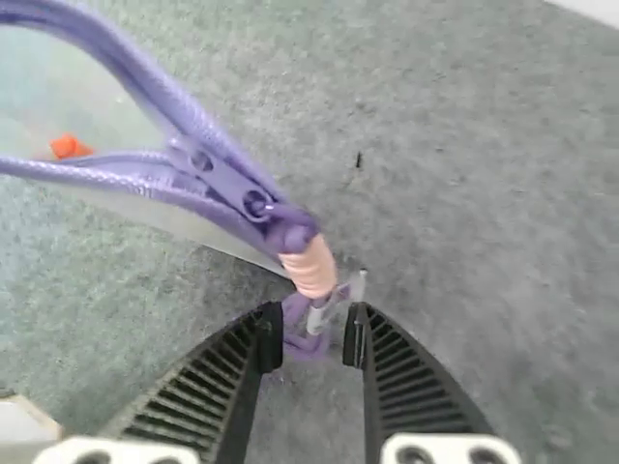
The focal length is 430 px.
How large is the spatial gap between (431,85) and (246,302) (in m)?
0.224

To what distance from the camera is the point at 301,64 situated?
0.365 metres

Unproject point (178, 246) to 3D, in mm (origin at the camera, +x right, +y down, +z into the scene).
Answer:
(-98, 10, 306)

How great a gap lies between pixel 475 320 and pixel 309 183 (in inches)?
5.82

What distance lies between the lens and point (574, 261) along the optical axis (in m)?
0.293

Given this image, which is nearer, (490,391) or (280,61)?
(490,391)

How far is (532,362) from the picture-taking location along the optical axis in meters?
0.270

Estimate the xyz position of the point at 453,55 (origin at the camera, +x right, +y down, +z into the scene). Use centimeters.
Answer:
(11.1, -14.6, 36.2)

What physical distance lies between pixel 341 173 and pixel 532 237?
0.458 feet

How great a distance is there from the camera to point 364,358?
110 millimetres

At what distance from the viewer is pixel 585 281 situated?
288 mm

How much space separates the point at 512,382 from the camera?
26.7 centimetres

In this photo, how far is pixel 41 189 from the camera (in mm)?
324

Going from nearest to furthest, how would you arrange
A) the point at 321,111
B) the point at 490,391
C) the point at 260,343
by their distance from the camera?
the point at 260,343 → the point at 490,391 → the point at 321,111

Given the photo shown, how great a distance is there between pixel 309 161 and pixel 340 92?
6.9cm

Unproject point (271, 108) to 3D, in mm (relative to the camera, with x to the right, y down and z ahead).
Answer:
(-38, -99, 348)

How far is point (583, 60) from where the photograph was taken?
0.356 m

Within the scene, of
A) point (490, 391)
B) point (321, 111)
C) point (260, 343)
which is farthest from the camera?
point (321, 111)

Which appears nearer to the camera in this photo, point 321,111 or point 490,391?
point 490,391

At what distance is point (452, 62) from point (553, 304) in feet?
0.676

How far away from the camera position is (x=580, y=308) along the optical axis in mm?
282

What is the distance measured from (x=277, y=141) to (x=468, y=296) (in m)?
0.179
